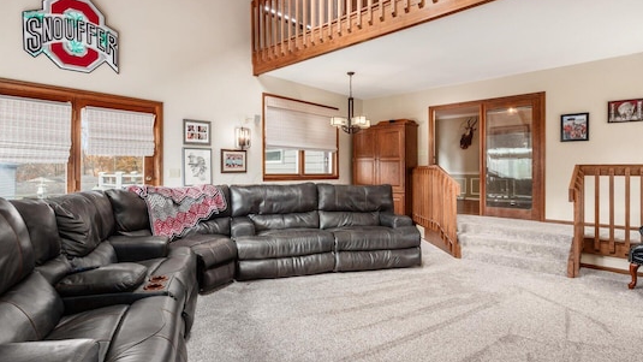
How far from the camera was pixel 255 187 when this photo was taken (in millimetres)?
4656

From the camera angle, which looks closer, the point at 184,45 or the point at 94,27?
the point at 94,27

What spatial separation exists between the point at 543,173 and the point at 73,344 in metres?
6.50

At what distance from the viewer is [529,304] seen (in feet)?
10.6

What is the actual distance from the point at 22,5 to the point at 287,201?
3.60 metres

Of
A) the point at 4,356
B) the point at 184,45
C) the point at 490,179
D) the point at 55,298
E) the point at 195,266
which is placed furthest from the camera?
the point at 490,179

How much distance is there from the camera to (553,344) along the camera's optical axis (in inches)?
97.1

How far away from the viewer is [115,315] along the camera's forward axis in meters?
1.74

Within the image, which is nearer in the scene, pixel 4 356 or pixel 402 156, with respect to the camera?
pixel 4 356

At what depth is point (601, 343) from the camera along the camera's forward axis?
2.50 metres

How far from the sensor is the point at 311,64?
17.4 feet

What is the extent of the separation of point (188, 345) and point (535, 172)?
5.87 metres

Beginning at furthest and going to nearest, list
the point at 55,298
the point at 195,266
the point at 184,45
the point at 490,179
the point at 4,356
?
the point at 490,179 > the point at 184,45 > the point at 195,266 > the point at 55,298 > the point at 4,356

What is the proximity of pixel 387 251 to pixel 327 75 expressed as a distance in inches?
129

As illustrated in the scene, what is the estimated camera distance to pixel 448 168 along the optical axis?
31.0 feet

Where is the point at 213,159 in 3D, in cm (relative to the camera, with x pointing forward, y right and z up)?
(521, -169, 34)

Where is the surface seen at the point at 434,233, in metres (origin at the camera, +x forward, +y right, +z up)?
(5.78, 1.88, -0.89)

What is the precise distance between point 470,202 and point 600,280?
14.6ft

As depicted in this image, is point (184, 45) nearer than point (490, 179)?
Yes

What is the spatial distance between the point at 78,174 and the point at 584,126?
278 inches

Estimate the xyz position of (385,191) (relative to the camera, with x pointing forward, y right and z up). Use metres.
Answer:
(5.21, 0.96, -0.16)

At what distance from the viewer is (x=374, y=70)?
5.62m

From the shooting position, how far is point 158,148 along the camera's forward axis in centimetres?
453
